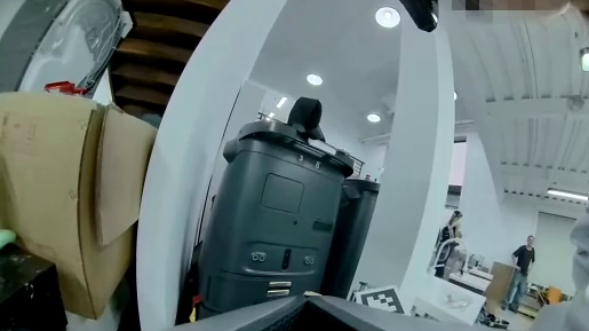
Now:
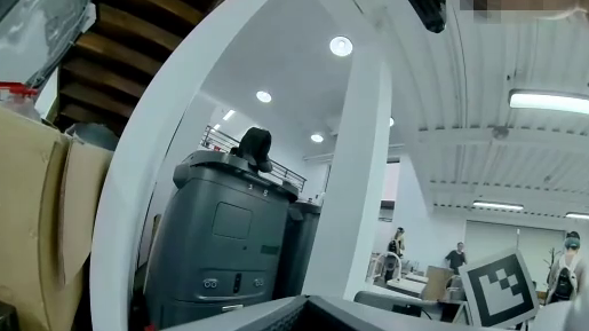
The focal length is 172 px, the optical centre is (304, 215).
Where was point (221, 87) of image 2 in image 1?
[271, 73]
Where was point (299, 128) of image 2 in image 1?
[354, 109]
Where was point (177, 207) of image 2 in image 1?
[227, 182]
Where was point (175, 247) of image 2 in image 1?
[225, 220]
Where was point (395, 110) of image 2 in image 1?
[457, 82]
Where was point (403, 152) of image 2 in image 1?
[470, 130]
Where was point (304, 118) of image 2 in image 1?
[359, 98]
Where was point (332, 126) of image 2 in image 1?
[388, 104]
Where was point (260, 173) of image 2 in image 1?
[310, 141]
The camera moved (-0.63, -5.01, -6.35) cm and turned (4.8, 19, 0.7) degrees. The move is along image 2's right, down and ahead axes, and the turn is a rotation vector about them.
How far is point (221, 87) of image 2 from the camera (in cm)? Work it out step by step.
Same point in image 1: (271, 73)
Lens distortion: too large to triangulate
Estimated depth ≈ 456.6 cm
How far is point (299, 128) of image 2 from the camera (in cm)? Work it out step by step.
Same point in image 1: (354, 109)
Lens distortion: too large to triangulate
Estimated depth ≈ 640.2 cm
